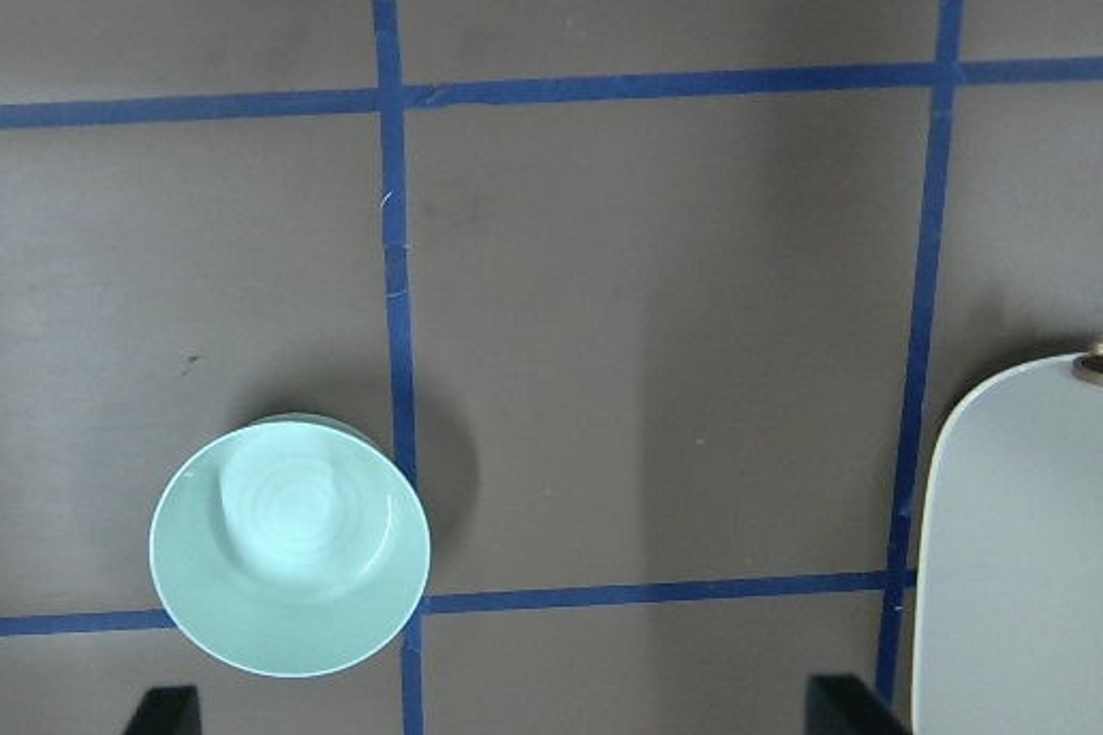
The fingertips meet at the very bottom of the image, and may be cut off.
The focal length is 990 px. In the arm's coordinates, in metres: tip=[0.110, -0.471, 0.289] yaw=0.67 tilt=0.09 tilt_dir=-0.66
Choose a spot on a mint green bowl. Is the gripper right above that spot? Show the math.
Mint green bowl: at (287, 537)
Going straight down, the gripper lands at: (436, 345)
Error right in the picture ≈ -0.071 m
Error up in the picture ≈ -0.092 m
Picture right, in the arm's axes = (cos(yaw), sin(yaw)) = (cos(0.67), sin(0.67)) = (0.784, 0.621)
Picture up, in the arm's axes = (-sin(yaw), cos(yaw)) = (-0.621, 0.784)
Move = error right × picture right + error up × picture up = -0.071 × (0.784, 0.621) + (-0.092) × (-0.621, 0.784) = (0.001, -0.116) m
New position = tip + move = (0.110, -0.471) + (0.001, -0.116) = (0.111, -0.587) m
Length of the move = √(0.001² + (-0.116)²) = 0.116 m
Lined up (within 0.02 m)? 0.116 ≥ 0.02, so no
